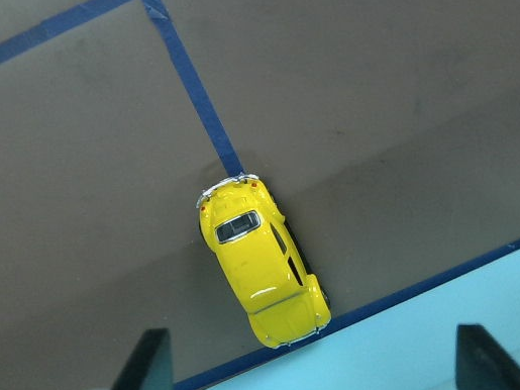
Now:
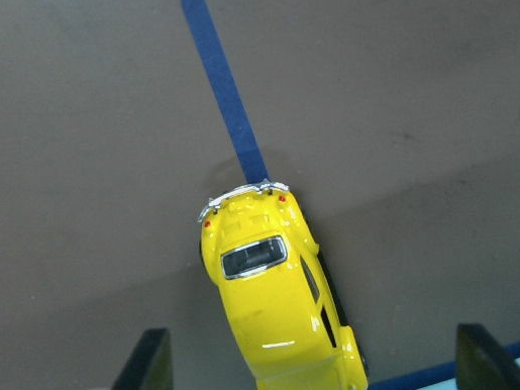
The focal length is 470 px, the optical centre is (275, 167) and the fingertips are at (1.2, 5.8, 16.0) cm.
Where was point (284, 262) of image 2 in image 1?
[258, 227]
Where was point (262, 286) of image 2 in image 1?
[244, 245]
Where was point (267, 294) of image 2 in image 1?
[249, 250]
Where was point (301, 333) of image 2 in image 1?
[275, 276]
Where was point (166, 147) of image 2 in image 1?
[167, 157]
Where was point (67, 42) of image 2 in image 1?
[90, 90]
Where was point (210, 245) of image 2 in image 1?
[206, 222]
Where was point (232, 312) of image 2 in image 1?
[226, 266]
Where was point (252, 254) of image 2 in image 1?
[236, 224]
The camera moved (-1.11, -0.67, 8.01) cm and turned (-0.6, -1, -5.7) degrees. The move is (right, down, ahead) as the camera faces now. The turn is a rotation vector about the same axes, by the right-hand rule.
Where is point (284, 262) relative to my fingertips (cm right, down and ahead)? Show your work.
Same point in image 1: (258, 227)
Lens distortion: small
With the camera's turn undone = (258, 227) rotated by (0.6, 1, 5.7) degrees = (261, 220)
Shift in y = 220 − 262 = -42 px
Pixels from centre = 220 − 167 = 53 px
Depth = (focal length × move down − pixels from centre × move ahead) ÷ shift = (470 × (-0.67) − 53 × 8.01) ÷ (-42) = (-314.9 − 424.53) ÷ (-42) = -739.43 ÷ (-42) = 17.6 cm
Right of the camera = (x − centre x) × depth ÷ focal length = (284 − 275) × 17.6 ÷ 470 = 0.3 cm
Down from the camera = (y − centre y) × depth ÷ focal length = (262 − 167) × 17.6 ÷ 470 = 3.6 cm
Offset = (right, down, depth) − fingertips = (0.3, 3.6, 17.6) − (1.2, 5.8, 16.0) = (-0.9, -2.2, 1.6) cm
If I closed now, would that point be between the fingertips? no
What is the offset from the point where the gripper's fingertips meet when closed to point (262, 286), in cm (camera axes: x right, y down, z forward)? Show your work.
Same point in image 1: (244, 245)
Lens distortion: small
With the camera's turn undone = (244, 245) rotated by (0.6, 1, 5.7) degrees = (245, 237)
Shift in y = 237 − 286 = -49 px
Pixels from centre = 237 − 167 = 70 px
Depth = (focal length × move down − pixels from centre × move ahead) ÷ shift = (470 × (-0.67) − 70 × 8.01) ÷ (-49) = (-314.9 − 560.7) ÷ (-49) = -875.6 ÷ (-49) = 17.9 cm
Right of the camera = (x − centre x) × depth ÷ focal length = (262 − 275) × 17.9 ÷ 470 = -0.5 cm
Down from the camera = (y − centre y) × depth ÷ focal length = (286 − 167) × 17.9 ÷ 470 = 4.5 cm
Offset = (right, down, depth) − fingertips = (-0.5, 4.5, 17.9) − (1.2, 5.8, 16.0) = (-1.7, -1.3, 1.9) cm
If I closed now, would that point be between the fingertips? no
